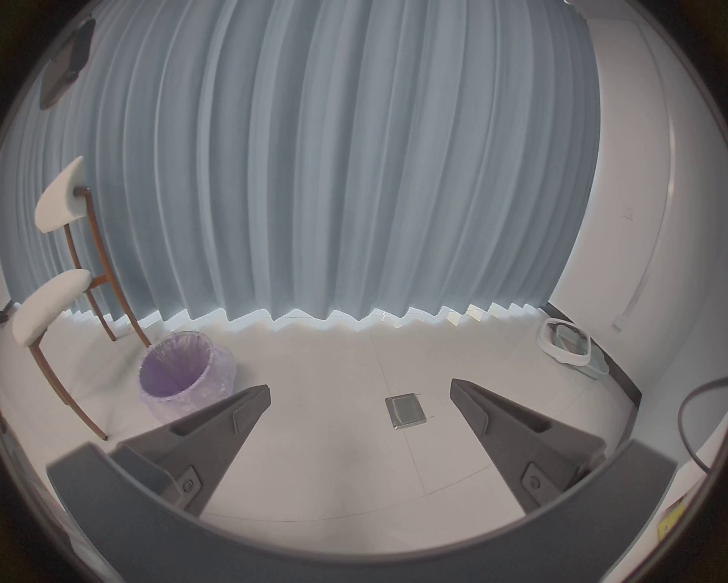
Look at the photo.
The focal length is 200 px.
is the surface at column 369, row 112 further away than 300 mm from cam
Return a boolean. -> true
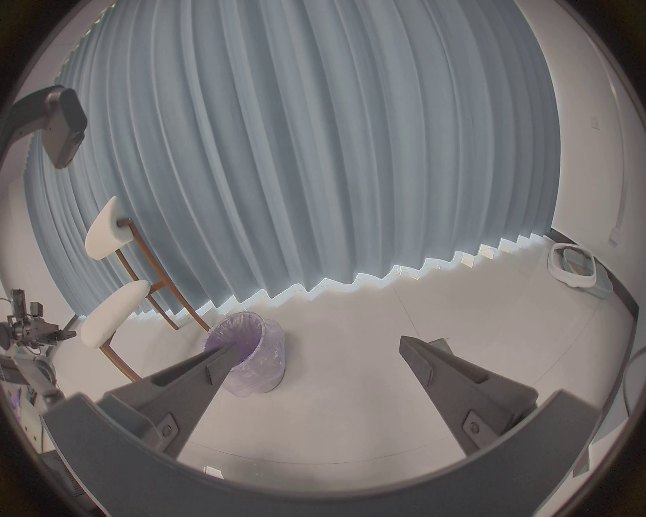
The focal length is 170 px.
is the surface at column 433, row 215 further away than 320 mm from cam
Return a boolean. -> true
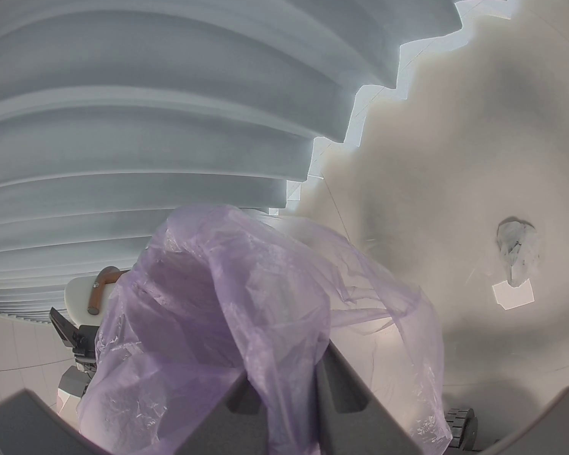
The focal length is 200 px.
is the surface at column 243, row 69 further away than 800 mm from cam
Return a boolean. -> false
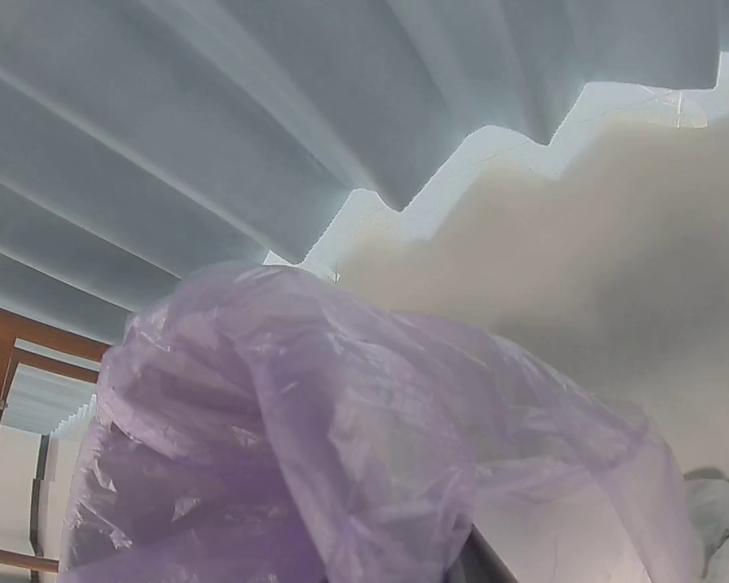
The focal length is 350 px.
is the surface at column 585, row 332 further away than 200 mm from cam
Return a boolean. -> true
